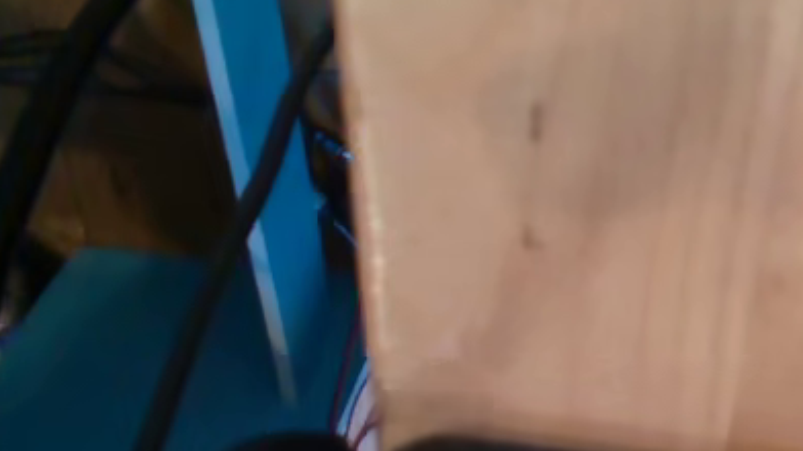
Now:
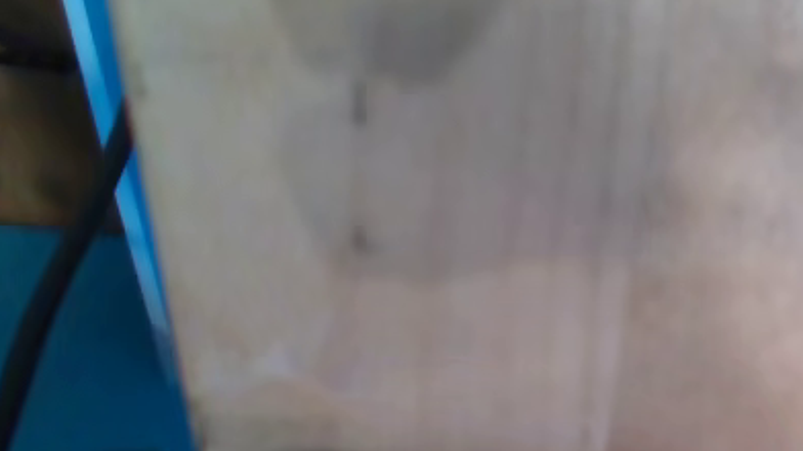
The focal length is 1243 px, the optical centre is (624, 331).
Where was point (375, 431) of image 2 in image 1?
[529, 409]
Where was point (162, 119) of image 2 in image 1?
[374, 136]
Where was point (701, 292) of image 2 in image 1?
out of view
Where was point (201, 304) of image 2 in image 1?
[391, 293]
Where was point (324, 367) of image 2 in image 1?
[489, 351]
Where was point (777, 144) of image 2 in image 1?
out of view
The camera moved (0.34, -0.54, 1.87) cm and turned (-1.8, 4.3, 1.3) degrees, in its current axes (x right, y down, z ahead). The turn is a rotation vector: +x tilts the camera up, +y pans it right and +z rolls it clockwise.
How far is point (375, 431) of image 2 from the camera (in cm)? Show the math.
Same point in image 1: (529, 409)
Lens distortion: small
Without the rotation = (529, 409) rotated by (1.8, -4.3, -1.3) degrees = (436, 374)
Shift in x = 436 − 375 = 61 px
Pixels from centre = 436 − 624 = -188 px
Depth = (focal length × move right − pixels from centre × move ahead) / shift = (1243 × 0.34 − (-188) × 1.87) / 61 = (422.62 − (-351.56)) / 61 = 774.18 / 61 = 12.7 cm
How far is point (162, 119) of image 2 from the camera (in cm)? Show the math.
Same point in image 1: (374, 136)
Lens distortion: small
Without the rotation = (374, 136) rotated by (1.8, -4.3, -1.3) degrees = (269, 99)
Shift in x = 269 − 162 = 107 px
Pixels from centre = 269 − 624 = -355 px
Depth = (focal length × move right − pixels from centre × move ahead) / shift = (1243 × 0.34 − (-355) × 1.87) / 107 = (422.62 − (-663.85)) / 107 = 1086.47 / 107 = 10.2 cm
